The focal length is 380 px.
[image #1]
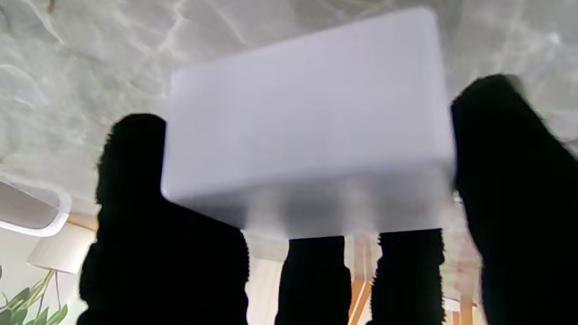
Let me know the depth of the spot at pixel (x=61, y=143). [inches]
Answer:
10.3
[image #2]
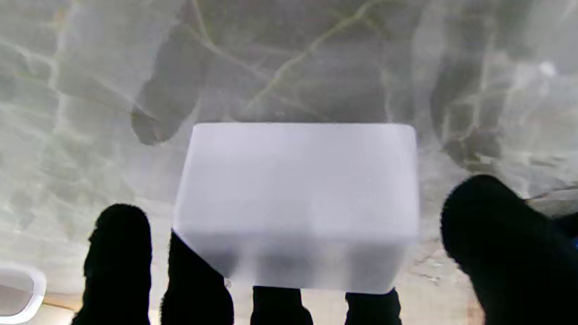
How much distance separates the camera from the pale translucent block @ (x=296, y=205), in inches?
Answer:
3.2
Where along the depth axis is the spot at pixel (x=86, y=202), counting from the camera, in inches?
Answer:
6.4
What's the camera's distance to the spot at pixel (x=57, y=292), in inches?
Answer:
17.1
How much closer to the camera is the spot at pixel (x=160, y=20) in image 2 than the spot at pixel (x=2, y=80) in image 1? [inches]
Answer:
4.8
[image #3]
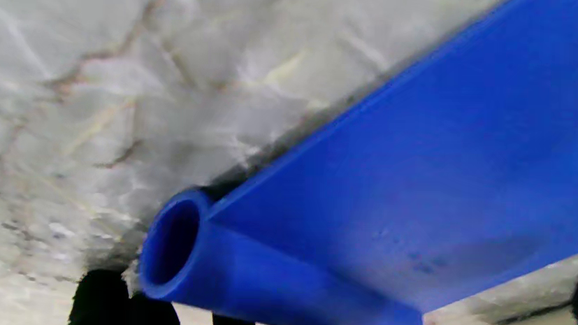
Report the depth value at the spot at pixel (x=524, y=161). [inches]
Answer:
2.7
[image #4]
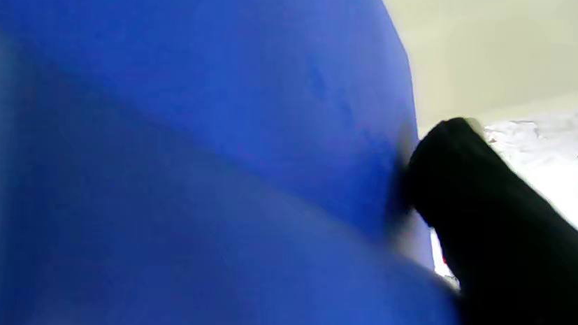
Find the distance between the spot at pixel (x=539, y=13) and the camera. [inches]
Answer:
5.8
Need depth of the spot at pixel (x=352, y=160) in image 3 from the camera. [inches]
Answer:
2.6
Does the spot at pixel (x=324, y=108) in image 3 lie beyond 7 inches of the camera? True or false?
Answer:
False
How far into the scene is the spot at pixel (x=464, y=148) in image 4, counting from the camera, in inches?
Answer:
3.2
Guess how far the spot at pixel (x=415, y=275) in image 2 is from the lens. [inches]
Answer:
8.2
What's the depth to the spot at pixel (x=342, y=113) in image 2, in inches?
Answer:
3.4
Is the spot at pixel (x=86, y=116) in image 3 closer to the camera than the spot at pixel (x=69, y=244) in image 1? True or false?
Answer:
True
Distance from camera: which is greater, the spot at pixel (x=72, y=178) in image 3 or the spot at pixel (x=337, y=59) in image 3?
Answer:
spot at pixel (x=72, y=178) in image 3
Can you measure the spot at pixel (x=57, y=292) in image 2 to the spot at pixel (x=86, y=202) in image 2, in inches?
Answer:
13.9
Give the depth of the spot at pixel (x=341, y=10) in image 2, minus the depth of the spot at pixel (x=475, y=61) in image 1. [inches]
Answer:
-1.8
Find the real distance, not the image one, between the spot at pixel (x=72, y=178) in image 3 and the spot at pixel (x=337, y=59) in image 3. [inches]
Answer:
2.7
